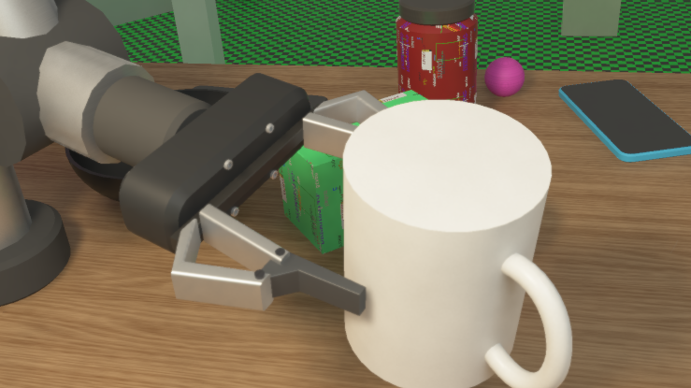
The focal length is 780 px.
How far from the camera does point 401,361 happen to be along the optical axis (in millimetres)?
347

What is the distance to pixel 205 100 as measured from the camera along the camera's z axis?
2.387 ft

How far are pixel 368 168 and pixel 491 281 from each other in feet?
0.22

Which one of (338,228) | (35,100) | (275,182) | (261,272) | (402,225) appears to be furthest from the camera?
(275,182)

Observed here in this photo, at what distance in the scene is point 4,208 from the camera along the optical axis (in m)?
0.54

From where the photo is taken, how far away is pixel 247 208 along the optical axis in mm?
640

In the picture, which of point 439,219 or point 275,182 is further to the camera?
point 275,182

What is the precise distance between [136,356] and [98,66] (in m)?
0.19

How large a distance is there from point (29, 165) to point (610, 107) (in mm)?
552

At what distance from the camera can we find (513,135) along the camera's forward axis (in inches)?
13.04

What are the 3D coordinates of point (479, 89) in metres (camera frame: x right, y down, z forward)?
(0.139, -0.109, 0.809)

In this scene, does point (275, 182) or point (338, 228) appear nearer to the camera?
point (338, 228)

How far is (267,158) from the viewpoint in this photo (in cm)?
39.6

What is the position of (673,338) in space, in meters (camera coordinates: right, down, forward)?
(0.202, 0.089, 0.479)

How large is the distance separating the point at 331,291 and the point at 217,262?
0.26 m

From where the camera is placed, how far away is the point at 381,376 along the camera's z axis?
0.36 metres

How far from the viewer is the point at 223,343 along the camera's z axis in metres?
0.50
